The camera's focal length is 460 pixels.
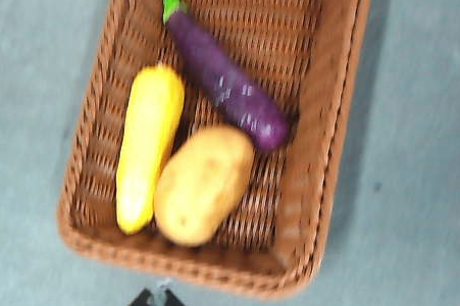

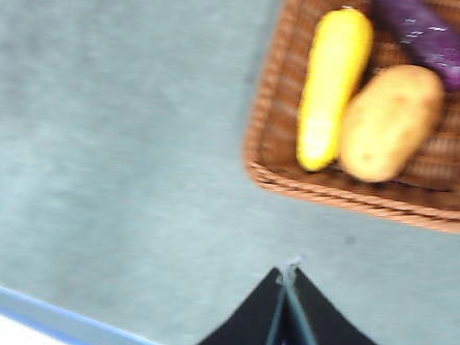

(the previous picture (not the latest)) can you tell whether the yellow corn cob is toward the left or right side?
left
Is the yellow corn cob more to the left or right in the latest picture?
right
